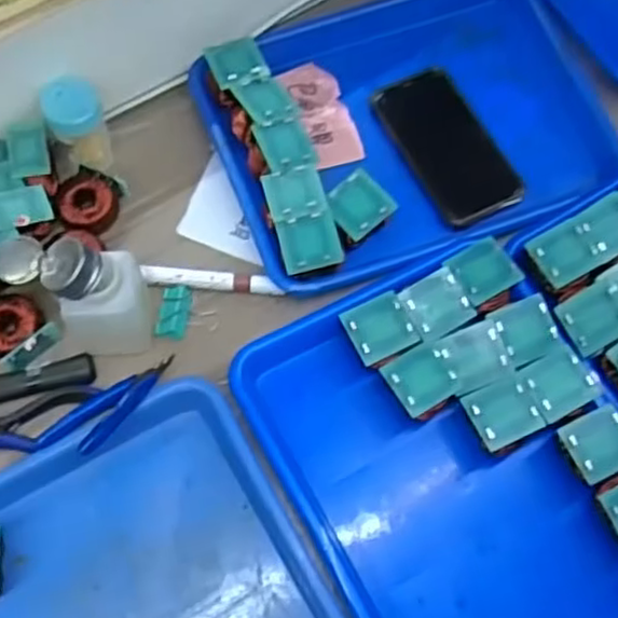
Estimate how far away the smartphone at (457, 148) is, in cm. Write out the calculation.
Edge pixels: (400, 80), (492, 213)
True size across the line of sight ≈ 14.3 cm
Apparent size = sqrt((492 - 400)^2 + (213 - 80)^2) = 162 px
Focal length ≈ 730 px
Distance = focal length * true size / apparent size = 730 * 14.3 / 162 = 64.4 cm
